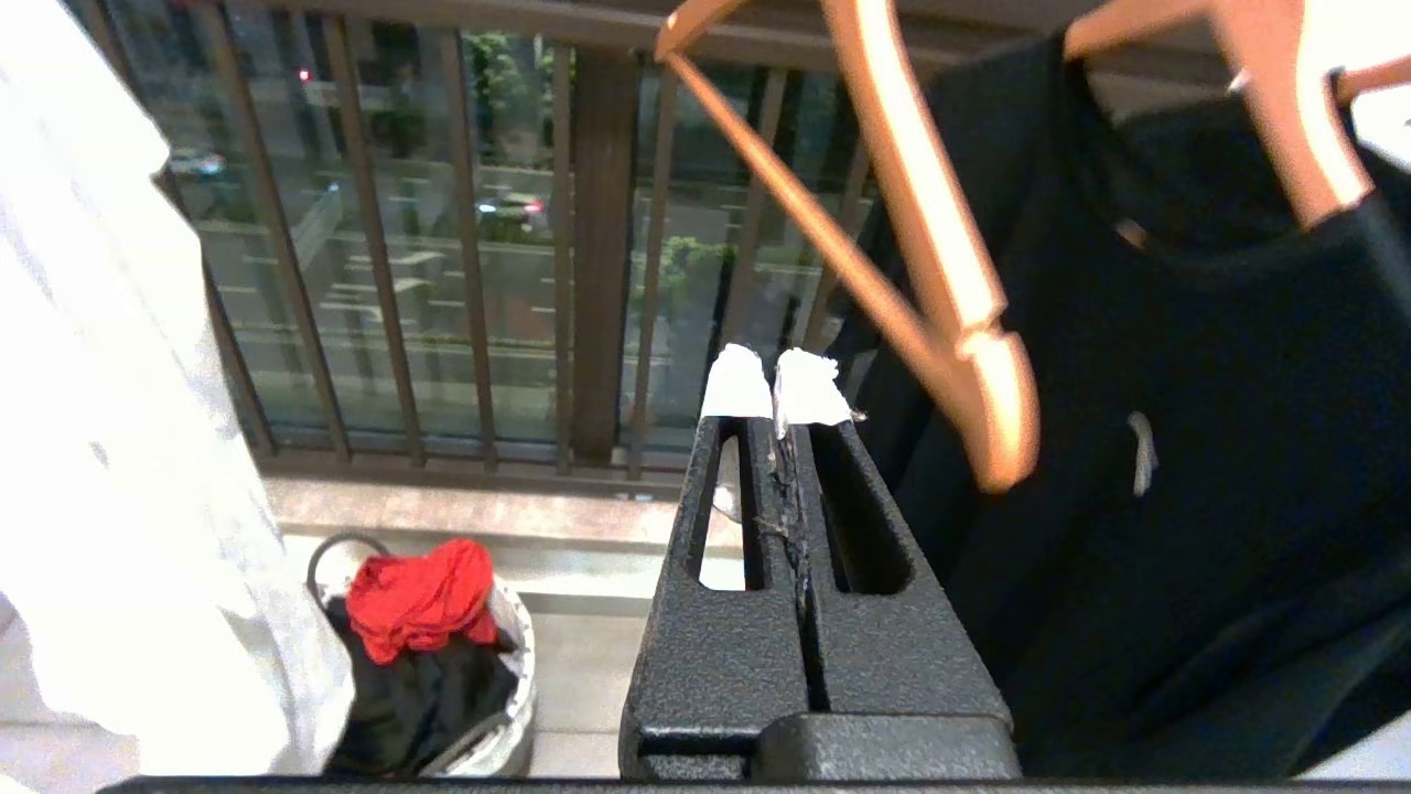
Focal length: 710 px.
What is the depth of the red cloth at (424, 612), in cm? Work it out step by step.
Physical span ≈ 14.0 cm
Edge pixels: (413, 557), (432, 649)
Span in the image = sqrt((432 - 413)^2 + (649 - 557)^2) = 94 px
Distance from the camera = focal length * physical span / span in the image = 710 * 14.0 / 94 = 105.7 cm
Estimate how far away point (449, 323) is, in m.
1.116
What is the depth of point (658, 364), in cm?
115.3
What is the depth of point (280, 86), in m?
0.866
